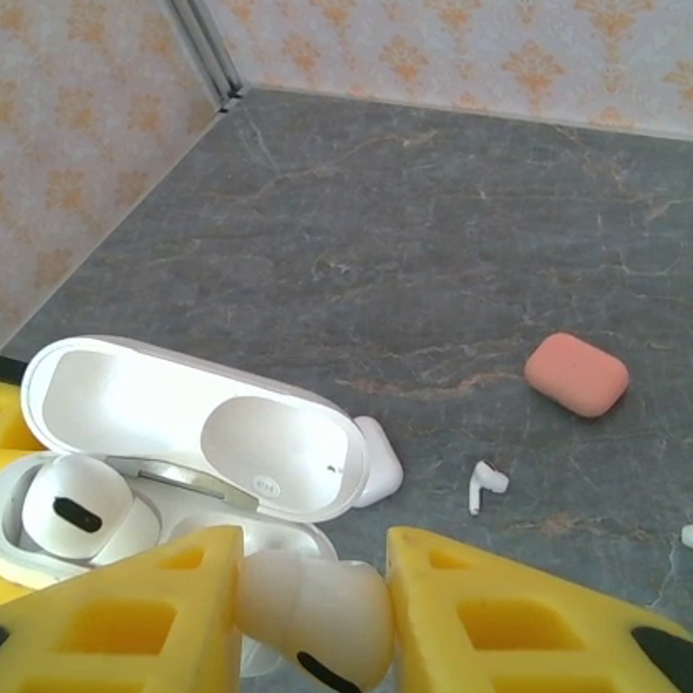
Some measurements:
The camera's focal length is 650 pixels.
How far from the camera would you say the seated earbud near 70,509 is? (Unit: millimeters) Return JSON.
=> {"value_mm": 99}
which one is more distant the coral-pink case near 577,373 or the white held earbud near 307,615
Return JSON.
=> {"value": "coral-pink case"}
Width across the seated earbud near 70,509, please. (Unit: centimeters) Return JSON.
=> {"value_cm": 2.1}
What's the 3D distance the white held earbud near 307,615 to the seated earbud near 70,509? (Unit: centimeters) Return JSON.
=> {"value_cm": 4.1}
